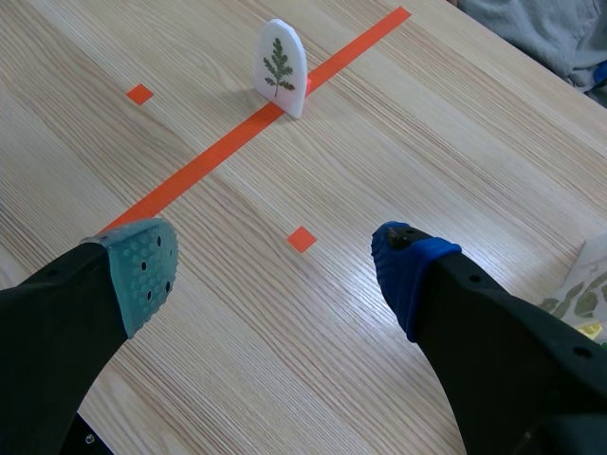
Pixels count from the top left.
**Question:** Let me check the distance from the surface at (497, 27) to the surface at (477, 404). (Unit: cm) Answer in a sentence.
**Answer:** The 3D distance between the surface at (497, 27) and the surface at (477, 404) comes to 72cm.

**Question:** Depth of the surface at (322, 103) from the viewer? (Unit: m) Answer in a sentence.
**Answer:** Looking through the camera, the surface at (322, 103) is about 0.39m away.

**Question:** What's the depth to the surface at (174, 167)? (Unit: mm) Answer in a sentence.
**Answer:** In camera coordinates, the surface at (174, 167) has a depth of 340mm.

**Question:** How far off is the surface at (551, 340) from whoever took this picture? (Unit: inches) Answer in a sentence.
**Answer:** The surface at (551, 340) appears at a camera distance of 3in.

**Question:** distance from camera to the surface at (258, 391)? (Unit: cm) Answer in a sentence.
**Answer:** The surface at (258, 391) lies at roughly 28cm from the camera.

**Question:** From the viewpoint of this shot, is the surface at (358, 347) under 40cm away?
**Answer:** yes

